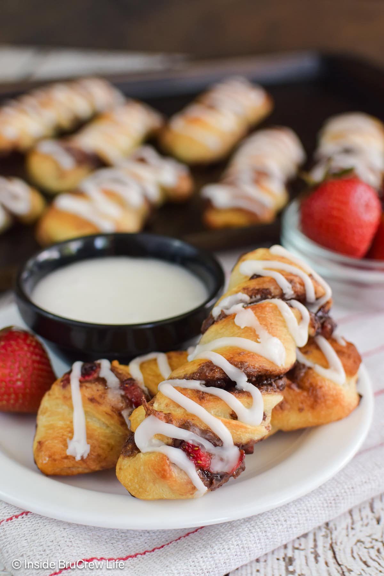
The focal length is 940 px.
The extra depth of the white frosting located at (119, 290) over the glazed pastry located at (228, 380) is three inches.
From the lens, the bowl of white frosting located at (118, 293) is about seventeen inches away.
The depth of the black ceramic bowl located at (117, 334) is fifteen inches.
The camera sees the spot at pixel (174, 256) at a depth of eighteen inches.
